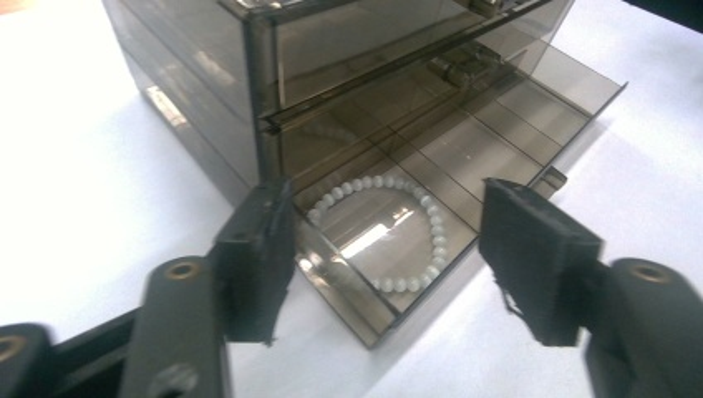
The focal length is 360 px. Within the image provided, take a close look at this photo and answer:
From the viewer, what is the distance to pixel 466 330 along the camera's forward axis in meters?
0.149

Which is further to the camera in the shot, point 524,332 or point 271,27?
point 524,332

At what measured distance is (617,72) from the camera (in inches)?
11.66

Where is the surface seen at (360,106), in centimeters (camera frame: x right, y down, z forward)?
(0.3, -3.5, 13.6)

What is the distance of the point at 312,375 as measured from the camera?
13.2 cm

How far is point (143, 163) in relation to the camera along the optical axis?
7.10 inches

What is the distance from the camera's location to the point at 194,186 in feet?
0.577

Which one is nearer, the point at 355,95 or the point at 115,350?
the point at 115,350

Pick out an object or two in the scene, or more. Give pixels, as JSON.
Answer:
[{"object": "white bead bracelet", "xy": [382, 229]}]

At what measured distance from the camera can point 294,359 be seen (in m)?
0.134

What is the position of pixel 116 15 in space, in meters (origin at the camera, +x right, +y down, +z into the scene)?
(-0.105, -0.082, 0.160)

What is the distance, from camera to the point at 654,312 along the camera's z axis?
2.21 inches

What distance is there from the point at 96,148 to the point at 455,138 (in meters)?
0.196

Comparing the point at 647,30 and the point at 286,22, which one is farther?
the point at 647,30

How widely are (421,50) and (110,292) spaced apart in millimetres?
155

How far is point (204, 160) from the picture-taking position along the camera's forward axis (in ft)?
0.543

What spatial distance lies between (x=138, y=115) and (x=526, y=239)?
206 mm

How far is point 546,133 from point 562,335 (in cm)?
19.0
